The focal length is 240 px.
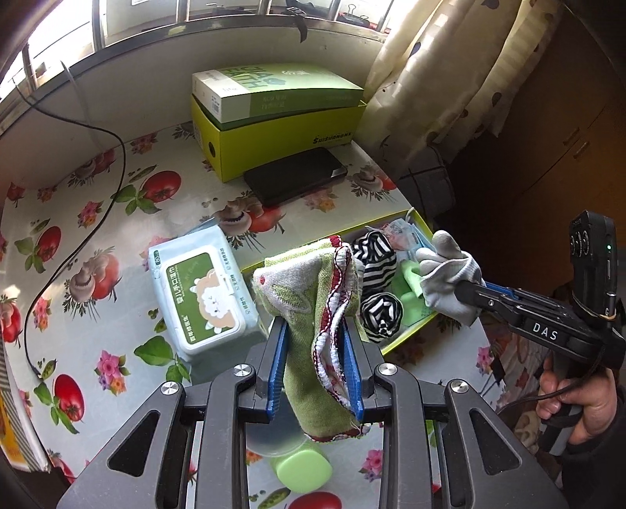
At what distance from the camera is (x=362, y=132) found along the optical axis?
0.443 meters

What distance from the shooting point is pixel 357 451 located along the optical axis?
22.4cm

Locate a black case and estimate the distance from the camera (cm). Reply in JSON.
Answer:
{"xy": [295, 174], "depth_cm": 36.2}

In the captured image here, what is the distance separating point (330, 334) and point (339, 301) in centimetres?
1.6

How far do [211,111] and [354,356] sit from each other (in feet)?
1.042

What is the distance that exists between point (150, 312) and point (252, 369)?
23.6cm

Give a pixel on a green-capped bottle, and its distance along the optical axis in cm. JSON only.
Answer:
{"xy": [303, 469], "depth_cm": 15.9}

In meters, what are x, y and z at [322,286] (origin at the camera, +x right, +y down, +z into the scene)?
(0.005, 0.011, 0.113)

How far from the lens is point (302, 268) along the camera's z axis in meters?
0.112

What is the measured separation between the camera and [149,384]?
20.5cm

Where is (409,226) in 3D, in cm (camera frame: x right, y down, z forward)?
(12.4, -4.5, 28.5)

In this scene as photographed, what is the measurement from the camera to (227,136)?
0.871 feet

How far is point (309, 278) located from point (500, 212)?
99.1 cm

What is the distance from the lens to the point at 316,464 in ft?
0.538

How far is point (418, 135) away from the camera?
437 millimetres

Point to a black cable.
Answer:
[91,234]

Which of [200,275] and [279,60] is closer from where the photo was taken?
[200,275]

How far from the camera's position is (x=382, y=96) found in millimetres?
375

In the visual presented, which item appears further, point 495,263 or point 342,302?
point 495,263

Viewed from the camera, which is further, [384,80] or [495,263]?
[495,263]

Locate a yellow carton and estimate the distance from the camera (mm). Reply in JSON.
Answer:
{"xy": [281, 133], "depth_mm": 319}

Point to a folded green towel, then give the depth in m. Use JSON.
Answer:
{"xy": [309, 297], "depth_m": 0.113}
